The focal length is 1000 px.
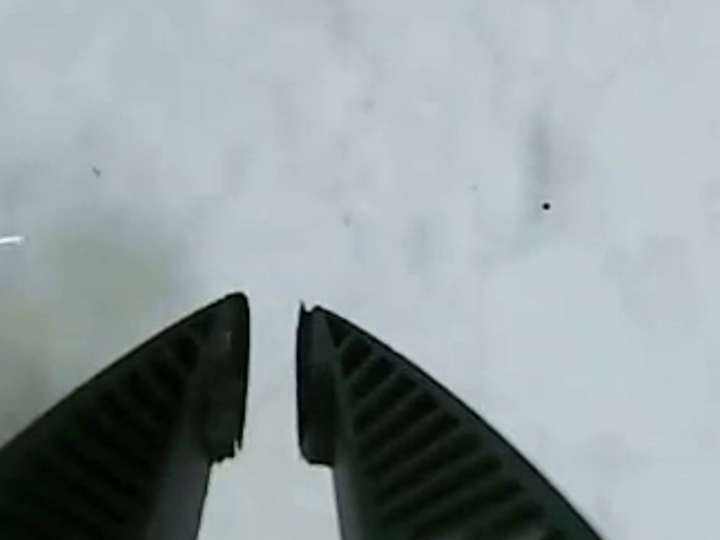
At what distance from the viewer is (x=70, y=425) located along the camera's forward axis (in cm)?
10.7

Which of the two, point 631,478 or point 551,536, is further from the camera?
point 631,478

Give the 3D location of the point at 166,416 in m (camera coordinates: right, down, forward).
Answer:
(-0.021, 0.016, 0.110)

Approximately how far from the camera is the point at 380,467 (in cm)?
10.5

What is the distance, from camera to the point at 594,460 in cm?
17.4

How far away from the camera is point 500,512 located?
10.1 cm

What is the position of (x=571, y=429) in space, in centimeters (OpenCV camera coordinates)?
(3.6, 2.7, 17.3)

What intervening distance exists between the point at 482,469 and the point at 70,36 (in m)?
0.091

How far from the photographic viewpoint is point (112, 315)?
0.490 feet

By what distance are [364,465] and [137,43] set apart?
0.267ft

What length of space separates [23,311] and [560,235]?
0.295ft

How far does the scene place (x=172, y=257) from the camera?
0.502 ft

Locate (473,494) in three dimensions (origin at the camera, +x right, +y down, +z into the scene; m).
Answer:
(0.011, 0.023, 0.103)

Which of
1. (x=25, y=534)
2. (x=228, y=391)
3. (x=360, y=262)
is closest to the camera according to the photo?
(x=25, y=534)

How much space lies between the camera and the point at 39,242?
146mm

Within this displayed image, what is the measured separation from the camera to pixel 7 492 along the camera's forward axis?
97 mm

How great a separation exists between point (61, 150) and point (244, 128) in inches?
1.12

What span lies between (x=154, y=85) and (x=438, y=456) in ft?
0.257

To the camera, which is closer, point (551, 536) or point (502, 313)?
point (551, 536)

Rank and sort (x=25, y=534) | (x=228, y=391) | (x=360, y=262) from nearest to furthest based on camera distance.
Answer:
1. (x=25, y=534)
2. (x=228, y=391)
3. (x=360, y=262)

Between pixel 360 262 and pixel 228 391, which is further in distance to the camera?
pixel 360 262

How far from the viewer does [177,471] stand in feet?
0.350
